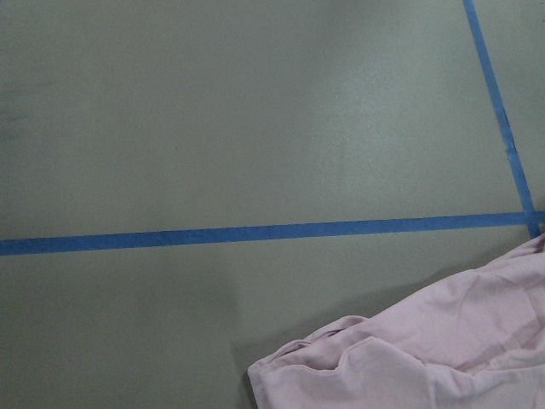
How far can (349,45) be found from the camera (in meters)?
0.327

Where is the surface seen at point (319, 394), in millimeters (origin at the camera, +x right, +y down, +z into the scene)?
(29, 116, 245)

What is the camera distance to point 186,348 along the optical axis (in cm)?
24.5

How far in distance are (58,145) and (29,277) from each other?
91 millimetres

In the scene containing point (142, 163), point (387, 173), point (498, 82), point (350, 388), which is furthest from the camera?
point (498, 82)

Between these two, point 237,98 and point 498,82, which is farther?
point 498,82

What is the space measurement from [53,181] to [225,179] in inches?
4.52

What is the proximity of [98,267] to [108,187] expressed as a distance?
54 millimetres

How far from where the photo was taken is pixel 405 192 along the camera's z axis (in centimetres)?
29.4

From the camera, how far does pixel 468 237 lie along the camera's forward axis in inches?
11.40

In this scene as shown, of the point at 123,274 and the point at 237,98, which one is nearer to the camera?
the point at 123,274

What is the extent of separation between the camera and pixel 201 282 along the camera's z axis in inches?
10.12

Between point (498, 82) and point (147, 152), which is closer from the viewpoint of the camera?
point (147, 152)

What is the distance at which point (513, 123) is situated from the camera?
32.5cm

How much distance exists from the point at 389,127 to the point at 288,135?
81mm

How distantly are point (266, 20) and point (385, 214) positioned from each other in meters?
0.183

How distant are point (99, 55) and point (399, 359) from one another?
0.303 m

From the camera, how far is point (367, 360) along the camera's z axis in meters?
0.253

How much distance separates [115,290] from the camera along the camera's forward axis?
0.251m

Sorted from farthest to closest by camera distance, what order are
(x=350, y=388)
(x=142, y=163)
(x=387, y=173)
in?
(x=387, y=173)
(x=142, y=163)
(x=350, y=388)

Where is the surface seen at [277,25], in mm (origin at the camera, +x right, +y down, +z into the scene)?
(3, -149, 324)

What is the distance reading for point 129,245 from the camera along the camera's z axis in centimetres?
26.0

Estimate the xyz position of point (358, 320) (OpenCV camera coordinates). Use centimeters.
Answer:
(5.6, 7.5, 26.1)
